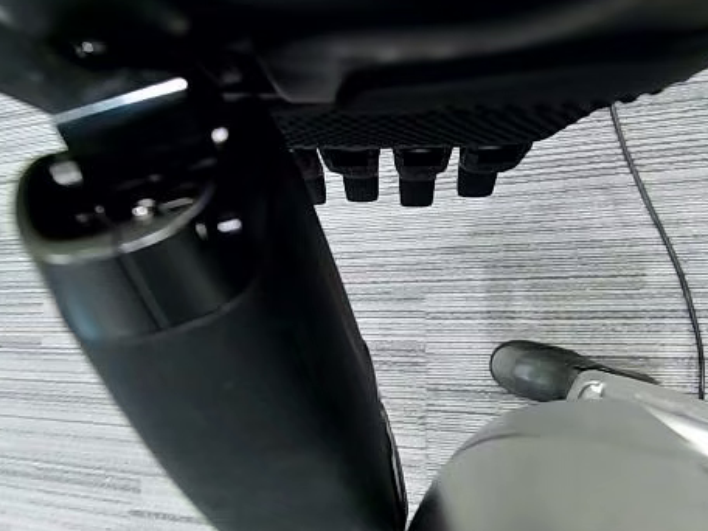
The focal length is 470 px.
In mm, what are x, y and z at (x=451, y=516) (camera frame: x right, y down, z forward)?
(21, 55, 98)

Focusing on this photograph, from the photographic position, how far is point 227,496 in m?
0.076

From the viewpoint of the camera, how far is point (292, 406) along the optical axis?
2.79 inches

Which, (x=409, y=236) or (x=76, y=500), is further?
(x=76, y=500)

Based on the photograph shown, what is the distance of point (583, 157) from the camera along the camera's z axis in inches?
22.75

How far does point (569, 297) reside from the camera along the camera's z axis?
0.566m

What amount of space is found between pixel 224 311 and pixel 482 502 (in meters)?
0.074

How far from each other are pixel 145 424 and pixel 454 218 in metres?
0.590

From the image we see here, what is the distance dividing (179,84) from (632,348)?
0.611 m

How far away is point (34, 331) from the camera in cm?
87.9

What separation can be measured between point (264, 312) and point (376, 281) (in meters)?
0.597

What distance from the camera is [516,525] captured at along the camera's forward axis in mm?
91

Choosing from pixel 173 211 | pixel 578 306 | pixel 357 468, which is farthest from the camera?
pixel 578 306

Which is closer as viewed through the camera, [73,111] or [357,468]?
[73,111]

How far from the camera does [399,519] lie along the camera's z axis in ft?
0.322

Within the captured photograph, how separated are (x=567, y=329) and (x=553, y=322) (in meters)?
0.019

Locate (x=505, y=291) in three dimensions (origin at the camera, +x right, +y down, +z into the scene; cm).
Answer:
(19.8, 3.3, 59.4)

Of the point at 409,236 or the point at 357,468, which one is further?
the point at 409,236

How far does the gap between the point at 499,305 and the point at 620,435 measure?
0.490 m

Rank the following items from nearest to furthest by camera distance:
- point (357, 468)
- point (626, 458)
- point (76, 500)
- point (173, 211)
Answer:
point (173, 211), point (357, 468), point (626, 458), point (76, 500)

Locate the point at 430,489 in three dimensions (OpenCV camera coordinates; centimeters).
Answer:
(1.9, 5.6, 11.3)

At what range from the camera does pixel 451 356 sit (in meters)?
0.611

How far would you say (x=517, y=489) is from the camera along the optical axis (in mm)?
100
